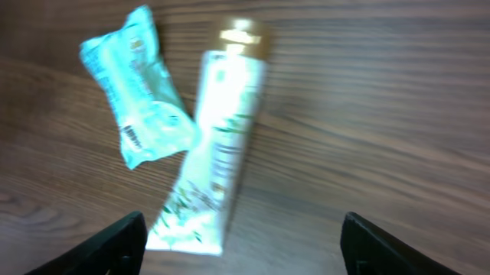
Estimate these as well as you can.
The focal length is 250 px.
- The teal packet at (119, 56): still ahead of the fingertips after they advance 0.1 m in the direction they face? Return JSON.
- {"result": true}
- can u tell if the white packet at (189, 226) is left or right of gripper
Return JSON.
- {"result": "left"}
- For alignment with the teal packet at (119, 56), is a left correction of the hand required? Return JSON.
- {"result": true}
